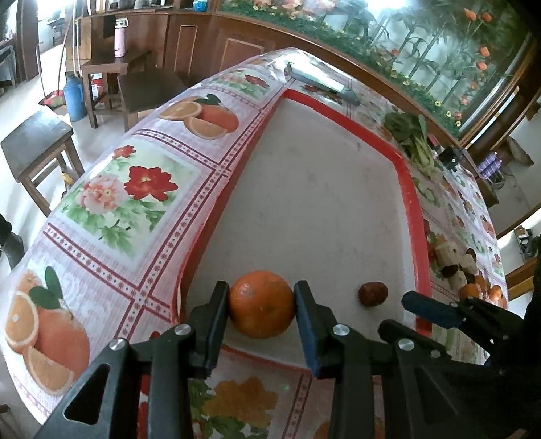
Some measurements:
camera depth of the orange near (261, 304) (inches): 3.9
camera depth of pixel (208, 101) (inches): 8.8
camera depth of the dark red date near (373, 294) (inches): 6.2
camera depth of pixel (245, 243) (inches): 6.2
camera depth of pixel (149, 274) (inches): 4.8
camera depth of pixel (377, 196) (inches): 9.8
